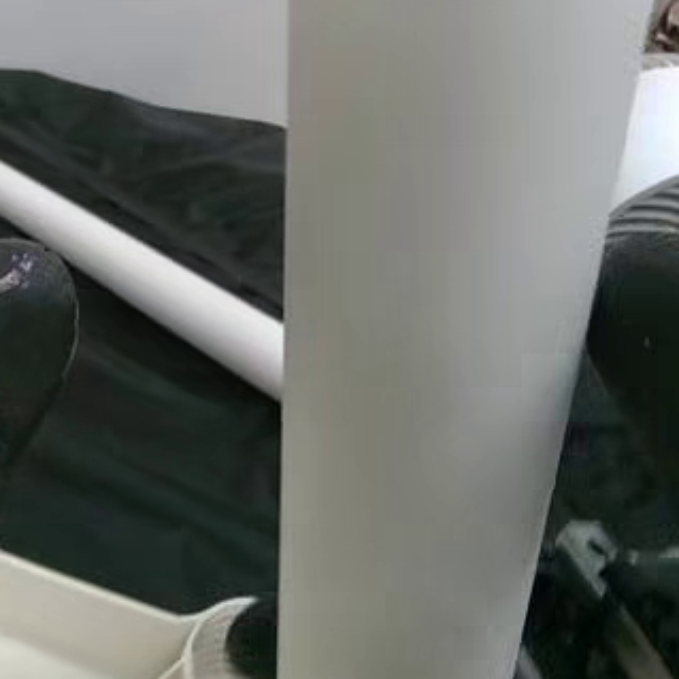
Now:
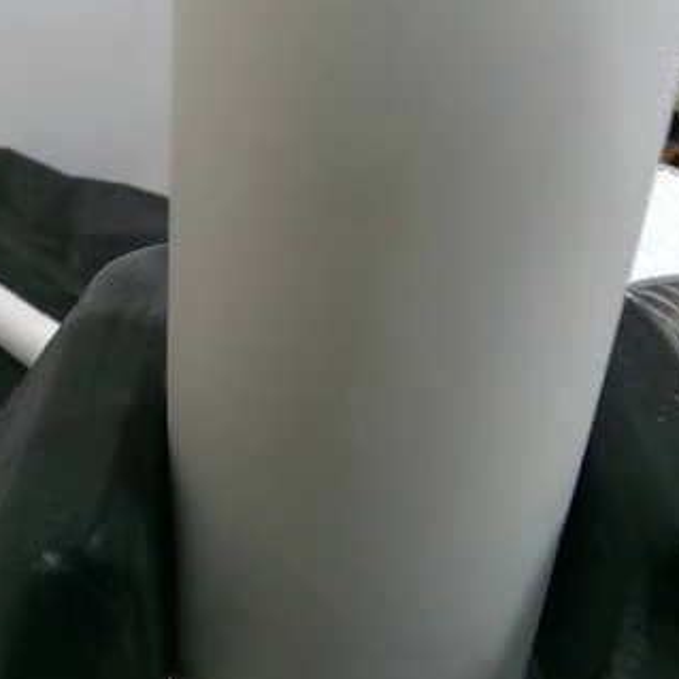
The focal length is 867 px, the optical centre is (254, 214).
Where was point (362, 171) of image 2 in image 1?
out of view
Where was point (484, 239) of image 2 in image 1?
out of view
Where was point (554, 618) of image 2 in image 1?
on the gripper
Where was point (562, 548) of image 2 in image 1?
on the gripper
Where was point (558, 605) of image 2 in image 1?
on the gripper
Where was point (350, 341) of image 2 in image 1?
out of view
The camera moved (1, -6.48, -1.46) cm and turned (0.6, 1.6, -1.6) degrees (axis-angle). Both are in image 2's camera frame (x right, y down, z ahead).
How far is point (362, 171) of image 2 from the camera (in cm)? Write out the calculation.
Same point in image 1: out of view, so can't triangulate
Estimated depth ≈ 5.5 cm
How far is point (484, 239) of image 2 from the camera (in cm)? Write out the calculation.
Same point in image 1: out of view, so can't triangulate
Estimated depth ≈ 5.4 cm
